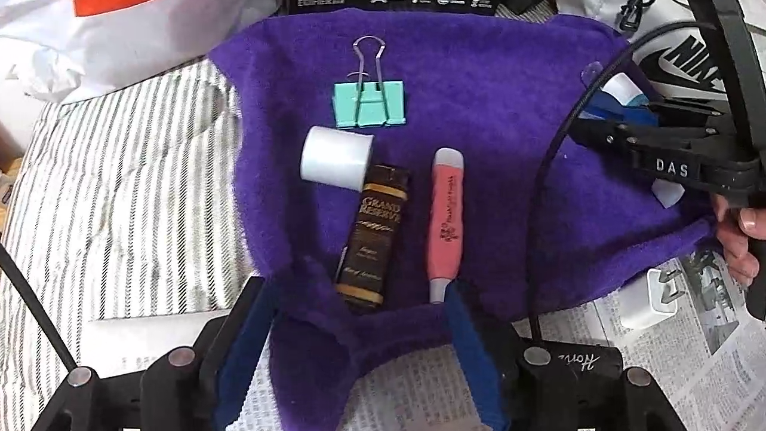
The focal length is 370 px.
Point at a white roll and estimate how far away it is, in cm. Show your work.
Pixel: (337, 163)
Edge pixels: (302, 151), (367, 164)
Apparent span = √((367 − 302)² + (164 − 151)²) = 66 px
Physical span ≈ 3.2 cm
Distance = focal length × physical span ÷ apparent span = 370 × 3.2 ÷ 66 = 17.9 cm
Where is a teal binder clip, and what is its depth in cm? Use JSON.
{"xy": [369, 103], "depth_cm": 21.4}
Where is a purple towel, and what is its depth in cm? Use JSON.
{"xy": [485, 87], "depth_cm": 25.3}
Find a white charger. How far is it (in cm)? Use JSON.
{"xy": [646, 302], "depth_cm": 14.5}
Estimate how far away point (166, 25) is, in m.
0.199
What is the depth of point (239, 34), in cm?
21.7
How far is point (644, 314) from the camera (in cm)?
14.6
